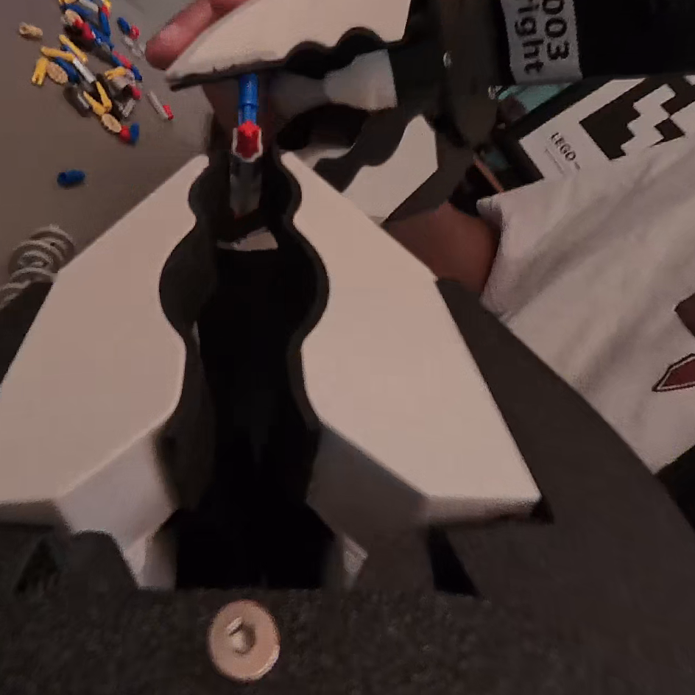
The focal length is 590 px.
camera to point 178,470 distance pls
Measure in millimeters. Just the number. 73
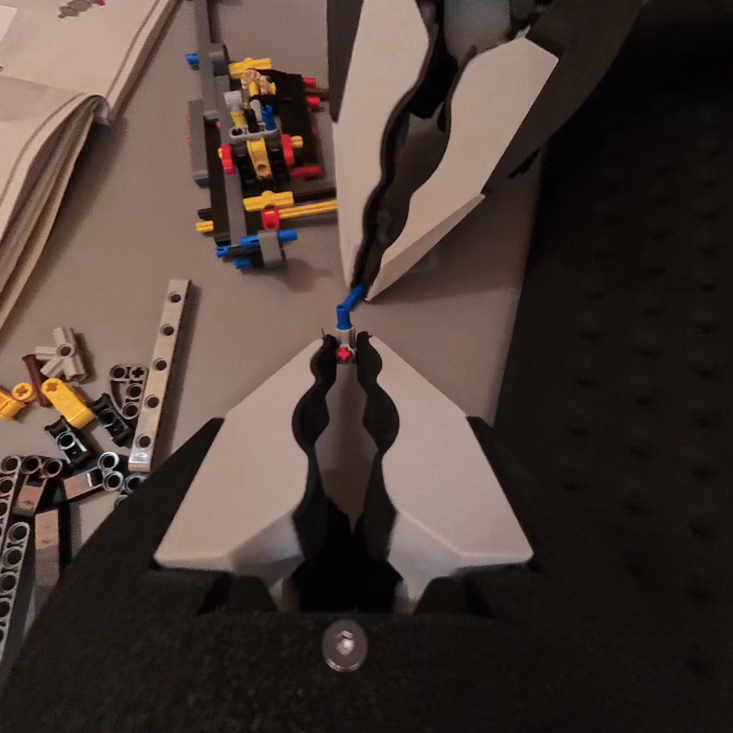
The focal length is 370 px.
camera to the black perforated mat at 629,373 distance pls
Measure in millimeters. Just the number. 158
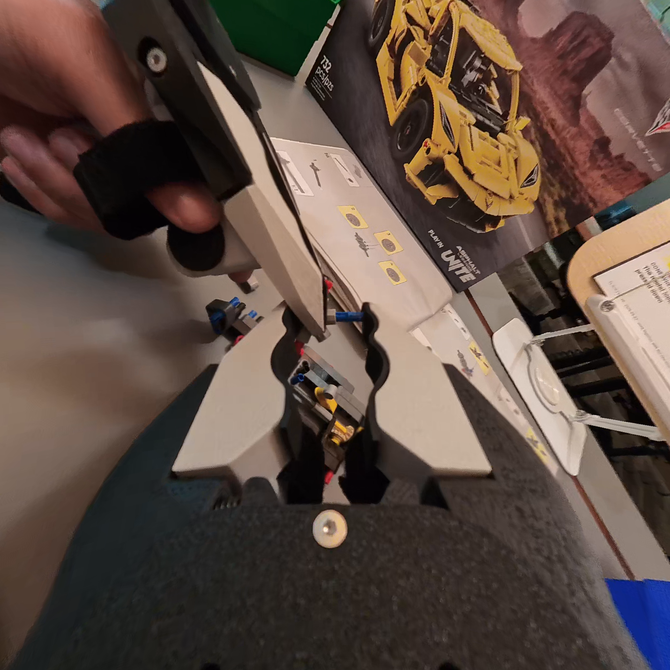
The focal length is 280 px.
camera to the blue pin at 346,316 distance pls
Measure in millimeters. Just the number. 131
